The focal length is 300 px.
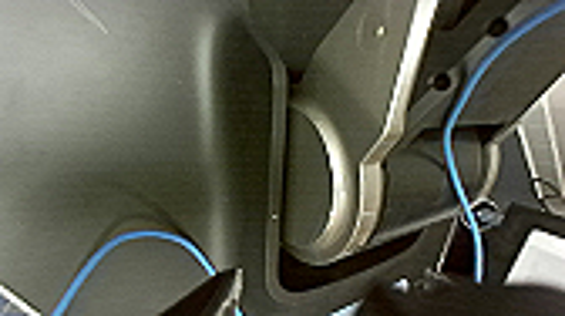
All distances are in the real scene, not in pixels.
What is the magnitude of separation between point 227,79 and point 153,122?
56 mm

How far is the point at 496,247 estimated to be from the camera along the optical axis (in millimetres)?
1001

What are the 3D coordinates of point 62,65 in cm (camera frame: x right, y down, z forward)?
(-11.7, -5.5, 16.3)

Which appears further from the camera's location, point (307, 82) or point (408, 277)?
point (408, 277)

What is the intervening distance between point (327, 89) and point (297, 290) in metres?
0.16

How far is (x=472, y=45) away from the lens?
5.32 inches

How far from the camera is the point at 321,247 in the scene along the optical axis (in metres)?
0.19

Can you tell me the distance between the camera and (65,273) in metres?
0.17

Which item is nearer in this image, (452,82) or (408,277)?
(452,82)

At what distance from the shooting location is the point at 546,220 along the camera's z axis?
95.6 centimetres

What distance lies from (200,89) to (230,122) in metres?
0.03

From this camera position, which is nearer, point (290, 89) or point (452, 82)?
point (452, 82)

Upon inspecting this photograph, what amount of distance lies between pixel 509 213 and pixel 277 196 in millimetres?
1141

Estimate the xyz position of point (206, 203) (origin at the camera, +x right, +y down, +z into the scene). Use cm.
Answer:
(-5.1, 2.7, 21.6)

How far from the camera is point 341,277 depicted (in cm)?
27.2

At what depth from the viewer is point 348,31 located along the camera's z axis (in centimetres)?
16.5

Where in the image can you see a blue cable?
(448, 136)

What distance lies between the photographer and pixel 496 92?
0.17 m
